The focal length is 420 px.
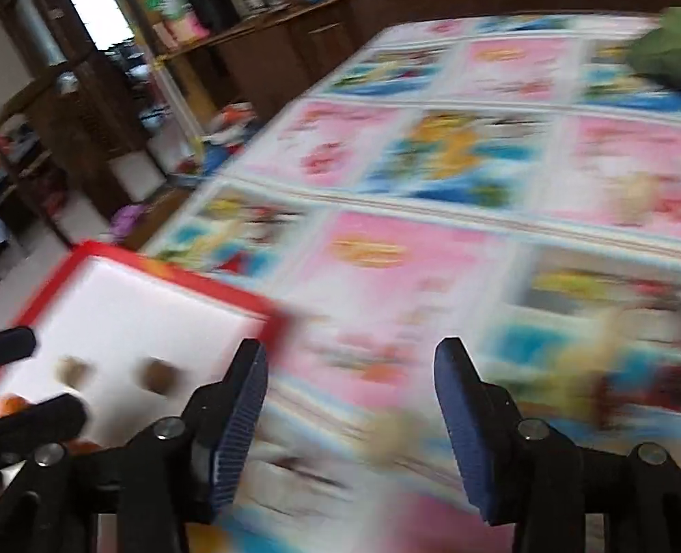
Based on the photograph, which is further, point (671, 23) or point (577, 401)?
point (671, 23)

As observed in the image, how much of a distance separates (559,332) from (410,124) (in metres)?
0.247

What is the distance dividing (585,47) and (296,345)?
40.8 cm

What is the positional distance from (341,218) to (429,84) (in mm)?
211

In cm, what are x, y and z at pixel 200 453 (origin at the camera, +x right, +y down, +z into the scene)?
(-2.6, 3.4, 7.2)

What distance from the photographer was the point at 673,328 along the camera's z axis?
0.155 meters

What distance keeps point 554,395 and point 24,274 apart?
3550 mm

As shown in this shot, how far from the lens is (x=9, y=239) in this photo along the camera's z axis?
9.189 feet

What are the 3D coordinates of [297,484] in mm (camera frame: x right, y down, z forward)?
(-21, 100, 184)

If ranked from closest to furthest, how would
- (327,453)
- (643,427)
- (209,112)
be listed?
(643,427), (327,453), (209,112)

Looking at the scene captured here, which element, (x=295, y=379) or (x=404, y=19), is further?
(x=404, y=19)

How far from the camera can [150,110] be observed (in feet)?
11.333

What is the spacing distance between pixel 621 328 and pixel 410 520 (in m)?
0.131

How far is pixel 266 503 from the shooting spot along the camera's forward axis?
18.1cm

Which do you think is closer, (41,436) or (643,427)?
(41,436)

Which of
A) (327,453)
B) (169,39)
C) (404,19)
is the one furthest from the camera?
(169,39)

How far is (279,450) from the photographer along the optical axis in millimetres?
199

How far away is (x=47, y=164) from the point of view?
324.9cm

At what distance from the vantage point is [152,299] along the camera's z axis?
0.306 meters

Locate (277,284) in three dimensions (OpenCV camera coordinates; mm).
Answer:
(-43, 6, 285)

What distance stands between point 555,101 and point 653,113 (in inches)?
3.57

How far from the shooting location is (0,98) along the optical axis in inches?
127.98

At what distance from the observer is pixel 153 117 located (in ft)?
11.437
